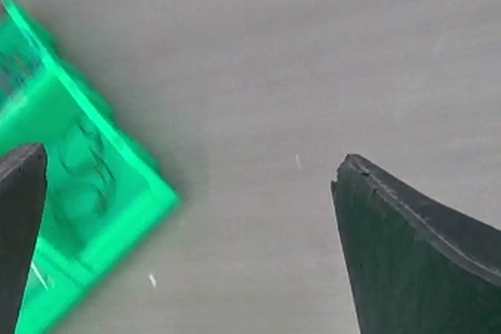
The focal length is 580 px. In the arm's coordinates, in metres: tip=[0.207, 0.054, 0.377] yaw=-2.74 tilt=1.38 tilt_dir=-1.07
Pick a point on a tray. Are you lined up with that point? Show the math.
Tray: at (144, 201)
Where the gripper would land, going straight down: (393, 319)
Error right in the image ≈ -0.195 m
Error up in the image ≈ 0.103 m
Image right, in the arm's axes = (cos(yaw), sin(yaw)) = (cos(-2.74), sin(-2.74)) = (-0.920, -0.391)
Image up, in the arm's axes = (-sin(yaw), cos(yaw)) = (0.391, -0.920)
Move = error right × image right + error up × image up = -0.195 × (-0.920, -0.391) + 0.103 × (0.391, -0.920) = (0.220, -0.019) m
Target = tip + move = (0.207, 0.054) + (0.220, -0.019) = (0.427, 0.035) m
Length of the move = √(0.220² + (-0.019)²) = 0.221 m
Lined up (within 0.02 m)? 0.221 ≥ 0.02, so no
